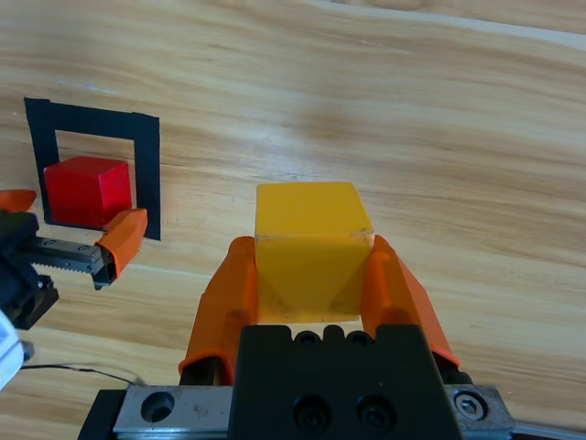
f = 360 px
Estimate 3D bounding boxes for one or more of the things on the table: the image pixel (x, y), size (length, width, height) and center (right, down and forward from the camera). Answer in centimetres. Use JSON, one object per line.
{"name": "red block", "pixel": [87, 192], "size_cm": [4.2, 4.2, 4.1], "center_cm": [-14.8, -2.4, 26.7]}

